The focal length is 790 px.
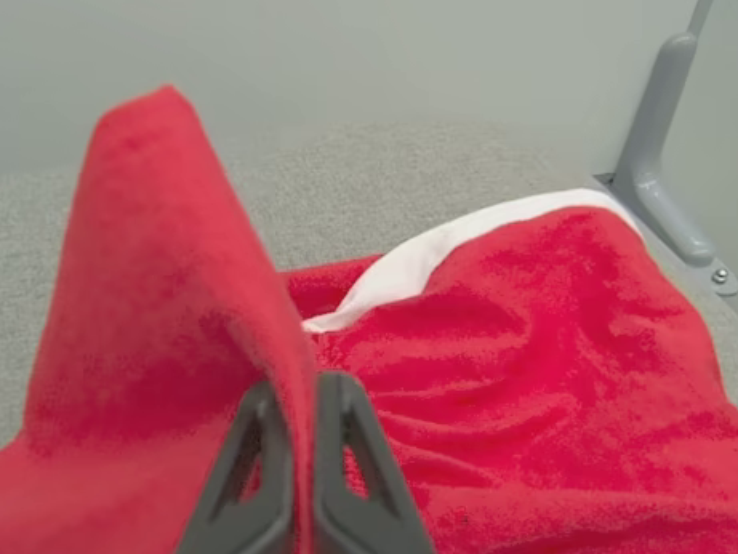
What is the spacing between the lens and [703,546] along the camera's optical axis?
204 millimetres

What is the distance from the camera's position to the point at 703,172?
143.5 centimetres

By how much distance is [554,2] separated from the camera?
2.542 ft

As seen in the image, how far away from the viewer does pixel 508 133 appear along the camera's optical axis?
47.0cm

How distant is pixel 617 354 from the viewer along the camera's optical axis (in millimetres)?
257

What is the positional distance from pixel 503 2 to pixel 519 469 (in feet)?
2.011

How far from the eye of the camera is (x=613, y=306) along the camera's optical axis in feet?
0.873

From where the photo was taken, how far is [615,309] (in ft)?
0.871

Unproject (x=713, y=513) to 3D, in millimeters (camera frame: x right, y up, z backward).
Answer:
(86, -60, -204)

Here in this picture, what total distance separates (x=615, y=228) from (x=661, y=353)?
0.170 ft

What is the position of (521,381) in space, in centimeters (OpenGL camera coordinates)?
(4.7, -3.3, -25.2)

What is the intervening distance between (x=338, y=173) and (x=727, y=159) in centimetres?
126.6

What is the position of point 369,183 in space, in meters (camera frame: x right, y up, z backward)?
(-0.001, 0.046, -0.402)

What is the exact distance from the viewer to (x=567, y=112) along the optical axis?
868mm

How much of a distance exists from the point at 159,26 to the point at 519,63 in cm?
35.4

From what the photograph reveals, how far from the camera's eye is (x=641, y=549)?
20.4 centimetres
